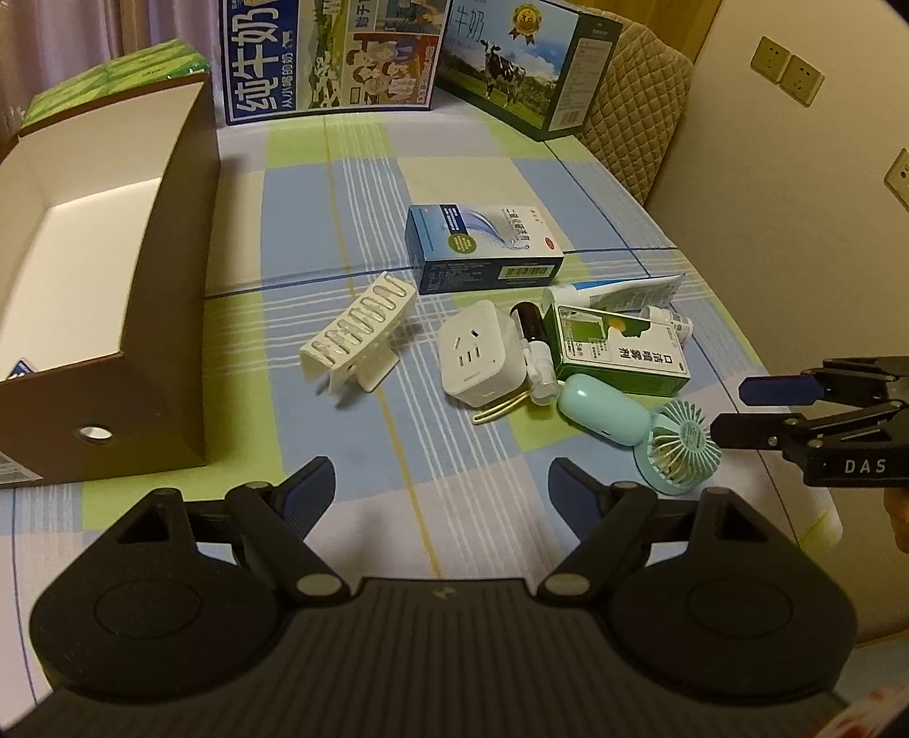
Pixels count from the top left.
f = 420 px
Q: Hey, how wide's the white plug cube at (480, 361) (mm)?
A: 54 millimeters
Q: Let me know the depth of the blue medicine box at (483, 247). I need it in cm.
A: 31.8 centimeters
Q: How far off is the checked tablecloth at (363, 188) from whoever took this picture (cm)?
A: 39.8 centimeters
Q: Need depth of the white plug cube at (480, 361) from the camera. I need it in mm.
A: 256 millimeters
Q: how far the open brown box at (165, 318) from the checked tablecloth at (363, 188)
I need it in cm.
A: 26.8 centimeters
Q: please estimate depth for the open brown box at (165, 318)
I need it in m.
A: 0.187 meters
